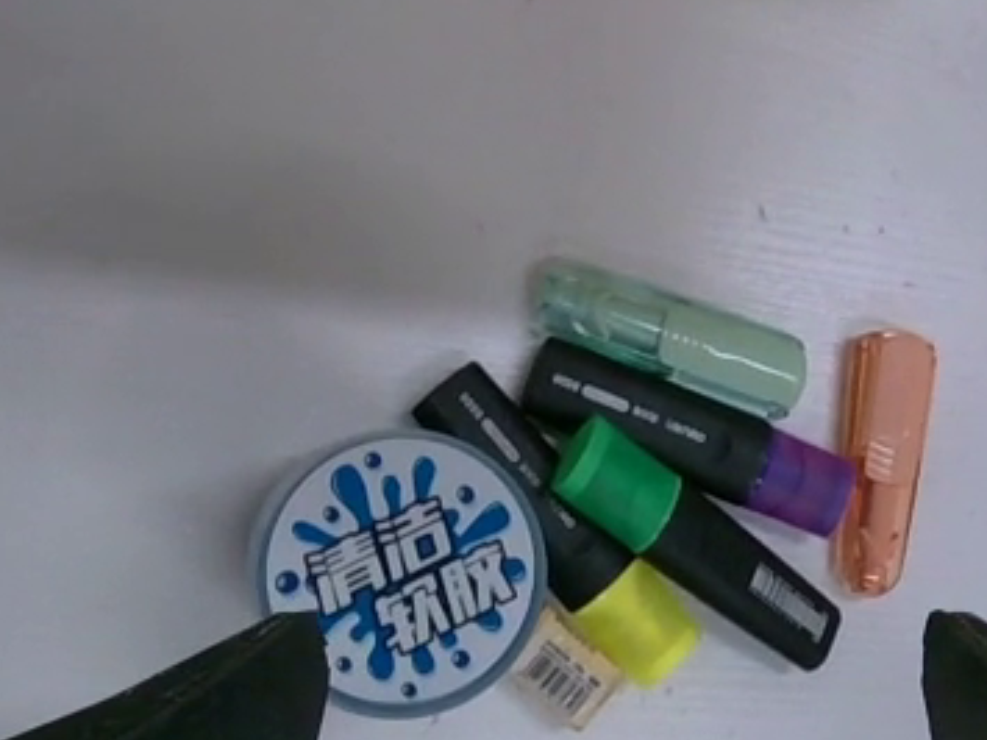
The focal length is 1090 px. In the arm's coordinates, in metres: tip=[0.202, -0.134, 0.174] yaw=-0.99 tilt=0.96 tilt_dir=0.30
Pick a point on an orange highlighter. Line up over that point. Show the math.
Orange highlighter: at (888, 390)
Spot straight below the gripper: (472, 596)
Error right in the picture ≈ 0.144 m
Error up in the picture ≈ 0.057 m
Picture right, in the arm's axes = (cos(yaw), sin(yaw)) = (cos(-0.99), sin(-0.99)) = (0.549, -0.836)
Picture up, in the arm's axes = (-sin(yaw), cos(yaw)) = (0.836, 0.549)
Move = error right * picture right + error up * picture up = 0.144 * (0.549, -0.836) + 0.057 * (0.836, 0.549) = (0.127, -0.089) m
Target = tip + move = (0.202, -0.134) + (0.127, -0.089) = (0.329, -0.223) m
Length of the move = sqrt(0.127^2 + (-0.089)^2) = 0.155 m
Lined up already (within 0.02 m)? 0.155 >= 0.02, so no
